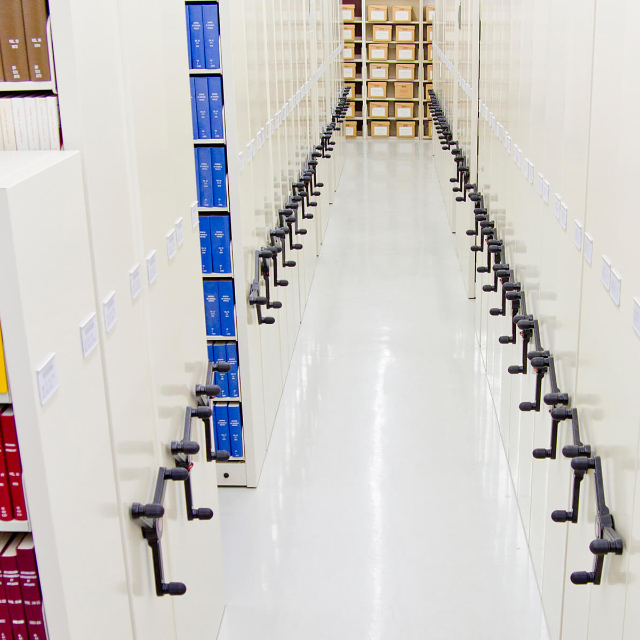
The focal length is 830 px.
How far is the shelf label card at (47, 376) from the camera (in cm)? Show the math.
Opposite edges: (54, 353), (42, 405)
Actual size ~ 10.1 cm
Size in the image = sqrt((54 - 42)**2 + (405 - 353)**2) = 53 px
Depth = focal length * actual size / size in the image = 830 * 10.1 / 53 = 158.2 cm
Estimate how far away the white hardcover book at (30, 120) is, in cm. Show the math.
Opposite edges: (28, 97), (35, 150)
Actual size ~ 11.6 cm
Size in the image = sqrt((35 - 28)**2 + (150 - 97)**2) = 53 px
Depth = focal length * actual size / size in the image = 830 * 11.6 / 53 = 181.7 cm
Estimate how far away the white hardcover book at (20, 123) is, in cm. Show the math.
Opposite edges: (17, 97), (21, 150)
Actual size ~ 11.6 cm
Size in the image = sqrt((21 - 17)**2 + (150 - 97)**2) = 53 px
Depth = focal length * actual size / size in the image = 830 * 11.6 / 53 = 181.7 cm
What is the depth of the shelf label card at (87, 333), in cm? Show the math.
Opposite edges: (95, 313), (84, 358)
Actual size ~ 10.1 cm
Size in the image = sqrt((95 - 84)**2 + (358 - 313)**2) = 46 px
Depth = focal length * actual size / size in the image = 830 * 10.1 / 46 = 182.2 cm
